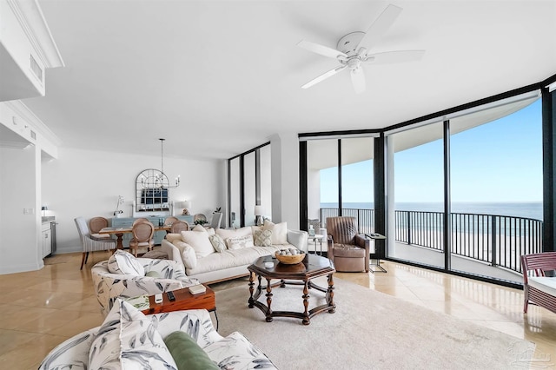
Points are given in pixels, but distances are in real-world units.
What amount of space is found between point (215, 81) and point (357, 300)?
320 centimetres

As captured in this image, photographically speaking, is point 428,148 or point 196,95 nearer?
point 196,95

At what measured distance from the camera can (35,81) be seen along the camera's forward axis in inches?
85.7

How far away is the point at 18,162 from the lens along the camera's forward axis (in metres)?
4.52

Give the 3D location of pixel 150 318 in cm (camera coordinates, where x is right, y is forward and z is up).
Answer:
(-68, 131, -72)

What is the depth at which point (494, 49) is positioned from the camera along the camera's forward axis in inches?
90.7

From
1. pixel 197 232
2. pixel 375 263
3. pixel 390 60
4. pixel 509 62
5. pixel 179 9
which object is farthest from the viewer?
pixel 375 263

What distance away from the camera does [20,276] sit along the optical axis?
4.17 m

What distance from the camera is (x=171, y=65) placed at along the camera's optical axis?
250 centimetres

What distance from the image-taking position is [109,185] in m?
6.85

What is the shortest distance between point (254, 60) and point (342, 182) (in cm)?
361

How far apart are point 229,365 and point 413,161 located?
5072mm

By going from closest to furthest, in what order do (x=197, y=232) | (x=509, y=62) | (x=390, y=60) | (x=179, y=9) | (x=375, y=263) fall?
(x=179, y=9) < (x=390, y=60) < (x=509, y=62) < (x=197, y=232) < (x=375, y=263)

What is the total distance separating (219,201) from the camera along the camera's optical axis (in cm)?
864

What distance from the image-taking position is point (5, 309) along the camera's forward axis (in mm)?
2936

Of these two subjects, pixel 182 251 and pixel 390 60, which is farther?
pixel 182 251

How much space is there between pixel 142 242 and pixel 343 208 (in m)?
4.40

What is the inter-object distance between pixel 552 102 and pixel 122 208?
901 cm

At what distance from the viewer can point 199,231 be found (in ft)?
13.0

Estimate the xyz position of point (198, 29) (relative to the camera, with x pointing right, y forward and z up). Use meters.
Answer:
(-0.64, 1.96, 1.26)

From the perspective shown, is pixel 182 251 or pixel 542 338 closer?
pixel 542 338

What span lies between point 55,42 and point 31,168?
12.4 feet

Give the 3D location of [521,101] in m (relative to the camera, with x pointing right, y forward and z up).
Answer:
(3.35, 3.35, 1.15)
